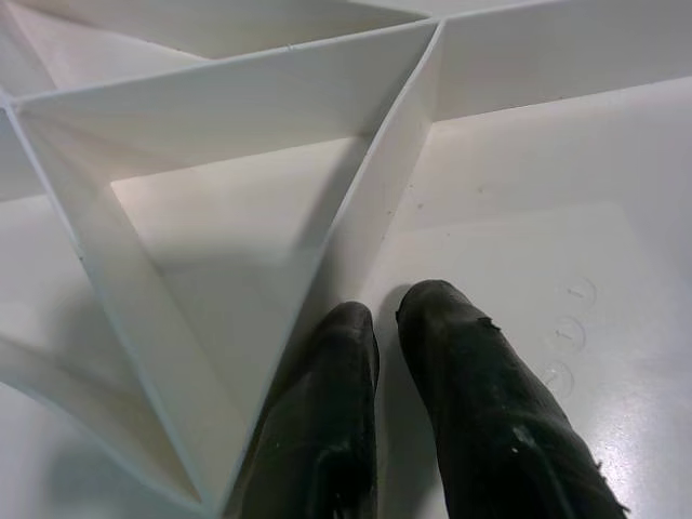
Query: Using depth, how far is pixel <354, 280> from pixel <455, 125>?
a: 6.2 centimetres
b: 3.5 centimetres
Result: a
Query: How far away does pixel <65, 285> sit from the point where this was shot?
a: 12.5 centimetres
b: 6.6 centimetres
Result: a
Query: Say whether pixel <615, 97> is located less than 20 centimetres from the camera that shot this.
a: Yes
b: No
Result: a
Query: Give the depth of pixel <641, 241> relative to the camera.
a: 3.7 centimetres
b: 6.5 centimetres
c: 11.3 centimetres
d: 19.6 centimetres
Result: c
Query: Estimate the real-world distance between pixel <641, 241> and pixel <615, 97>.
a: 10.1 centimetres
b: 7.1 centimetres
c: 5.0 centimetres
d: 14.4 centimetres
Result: c
